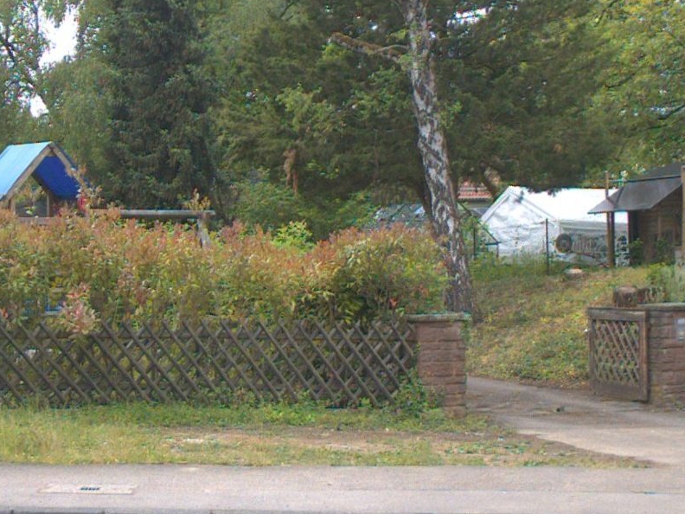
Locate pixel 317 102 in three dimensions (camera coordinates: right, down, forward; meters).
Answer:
(-0.47, -2.73, 26.09)

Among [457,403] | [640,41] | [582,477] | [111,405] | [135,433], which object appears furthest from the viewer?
[640,41]

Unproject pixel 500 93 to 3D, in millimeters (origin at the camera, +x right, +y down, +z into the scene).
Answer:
(2595, -2571, 23511)

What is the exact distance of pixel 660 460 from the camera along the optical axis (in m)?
13.1

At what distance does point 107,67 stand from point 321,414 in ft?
83.7

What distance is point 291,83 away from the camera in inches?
1053

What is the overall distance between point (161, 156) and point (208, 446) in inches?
991

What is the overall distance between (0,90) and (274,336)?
27.2 metres

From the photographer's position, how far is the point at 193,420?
14.9 metres

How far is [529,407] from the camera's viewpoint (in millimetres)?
17457

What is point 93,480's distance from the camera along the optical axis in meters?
11.3

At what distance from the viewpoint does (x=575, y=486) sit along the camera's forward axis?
1132cm

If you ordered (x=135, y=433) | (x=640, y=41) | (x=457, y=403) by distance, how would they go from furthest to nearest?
(x=640, y=41) > (x=457, y=403) > (x=135, y=433)

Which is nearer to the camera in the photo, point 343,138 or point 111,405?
point 111,405

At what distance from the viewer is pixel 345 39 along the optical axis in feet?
77.5

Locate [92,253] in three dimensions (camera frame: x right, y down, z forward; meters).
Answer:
(-2.73, -0.03, 15.10)

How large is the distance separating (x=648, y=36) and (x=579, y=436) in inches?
698

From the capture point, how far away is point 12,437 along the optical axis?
12941 millimetres

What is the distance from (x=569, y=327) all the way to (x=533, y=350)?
36.4 inches

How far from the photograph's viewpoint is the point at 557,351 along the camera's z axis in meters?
20.9

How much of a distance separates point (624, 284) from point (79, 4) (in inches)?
958

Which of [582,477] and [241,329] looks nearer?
[582,477]

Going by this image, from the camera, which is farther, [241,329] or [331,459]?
[241,329]
